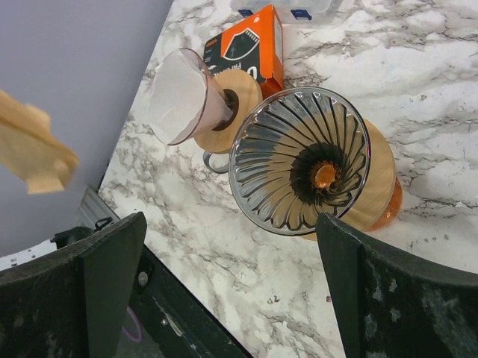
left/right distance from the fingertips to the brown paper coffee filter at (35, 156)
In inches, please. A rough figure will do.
6 in left, approximately.

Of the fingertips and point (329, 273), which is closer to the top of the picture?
The fingertips are nearer the top of the picture than point (329, 273).

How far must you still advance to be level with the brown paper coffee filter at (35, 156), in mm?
Approx. 79 mm.

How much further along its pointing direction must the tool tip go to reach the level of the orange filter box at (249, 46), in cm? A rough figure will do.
It's 38 cm.

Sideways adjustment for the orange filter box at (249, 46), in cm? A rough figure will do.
2 cm right to line up with the orange filter box at (249, 46).

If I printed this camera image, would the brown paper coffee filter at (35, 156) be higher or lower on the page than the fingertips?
The brown paper coffee filter at (35, 156) is higher in the camera image.

